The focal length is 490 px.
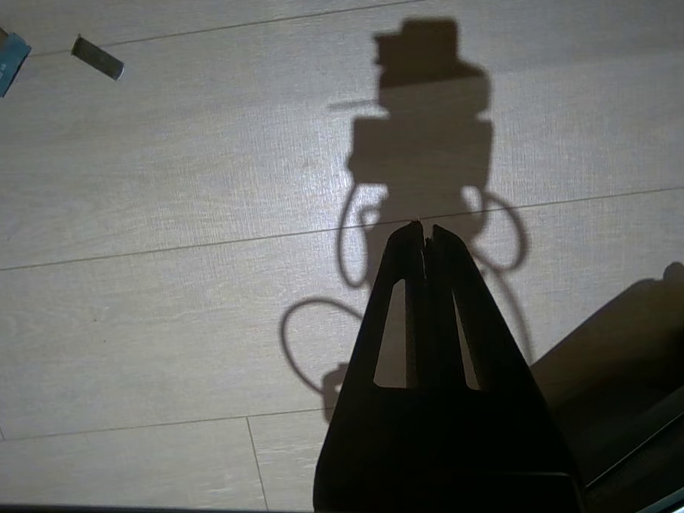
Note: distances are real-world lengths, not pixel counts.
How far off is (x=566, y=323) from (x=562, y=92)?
0.754 feet

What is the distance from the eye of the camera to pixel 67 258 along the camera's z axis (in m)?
0.530

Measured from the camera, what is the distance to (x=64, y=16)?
0.471m

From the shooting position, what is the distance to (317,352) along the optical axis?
53.0 cm

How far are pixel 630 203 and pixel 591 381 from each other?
193 millimetres

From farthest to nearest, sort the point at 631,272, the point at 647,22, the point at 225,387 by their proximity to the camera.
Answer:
the point at 225,387, the point at 631,272, the point at 647,22

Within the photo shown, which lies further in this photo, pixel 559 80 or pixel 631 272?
pixel 631 272

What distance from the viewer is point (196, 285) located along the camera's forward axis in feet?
1.718

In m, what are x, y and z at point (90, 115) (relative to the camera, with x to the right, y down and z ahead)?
(-0.237, -0.135, 0.491)

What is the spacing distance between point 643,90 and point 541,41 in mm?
107

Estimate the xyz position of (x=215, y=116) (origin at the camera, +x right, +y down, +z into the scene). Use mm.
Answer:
(-118, -132, 480)

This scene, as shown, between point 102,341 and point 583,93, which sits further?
point 102,341

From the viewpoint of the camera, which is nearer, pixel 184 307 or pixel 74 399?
pixel 184 307

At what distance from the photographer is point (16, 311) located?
1.811 ft

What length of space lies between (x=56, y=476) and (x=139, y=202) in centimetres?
35.4

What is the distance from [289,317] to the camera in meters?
0.523

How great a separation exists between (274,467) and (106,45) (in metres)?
0.468

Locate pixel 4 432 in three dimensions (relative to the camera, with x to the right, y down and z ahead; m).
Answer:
(-0.386, 0.203, 0.595)

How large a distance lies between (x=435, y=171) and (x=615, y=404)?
30.1 centimetres

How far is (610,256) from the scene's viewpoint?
47.5cm

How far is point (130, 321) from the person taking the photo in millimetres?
541

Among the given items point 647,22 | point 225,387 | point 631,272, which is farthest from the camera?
point 225,387

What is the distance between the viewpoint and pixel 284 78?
0.465 meters
